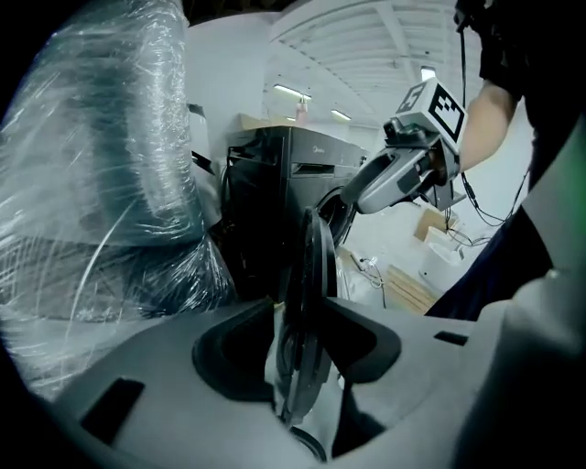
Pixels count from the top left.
The estimated depth of the spot at (395, 220) from the camera is 2.77m.
The spot at (394, 302) lies at roughly 0.91m from the camera.
In the comparison between the spot at (375, 136) and the spot at (342, 159), the closer to the camera is the spot at (342, 159).
